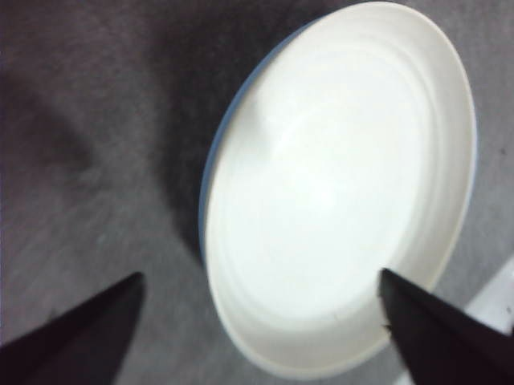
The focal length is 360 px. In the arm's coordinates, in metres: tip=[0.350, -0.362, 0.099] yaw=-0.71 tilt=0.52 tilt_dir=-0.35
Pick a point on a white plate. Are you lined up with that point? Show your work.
White plate: pixel (338, 180)
Spot straight below the gripper: (208, 236)
Offset right in the image ≈ 0.089 m
Offset up in the image ≈ 0.017 m
Image right, in the arm's axes = (cos(yaw), sin(yaw)) = (cos(-0.71), sin(-0.71)) = (0.758, -0.652)
Image up, in the arm's axes = (-sin(yaw), cos(yaw)) = (0.652, 0.758)
Move = offset right * image right + offset up * image up = 0.089 * (0.758, -0.652) + 0.017 * (0.652, 0.758) = (0.079, -0.045) m
New position = tip + move = (0.350, -0.362) + (0.079, -0.045) = (0.429, -0.407) m
Length of the move = sqrt(0.079^2 + (-0.045)^2) = 0.091 m
Lined up (within 0.02 m)? 0.091 >= 0.02, so no
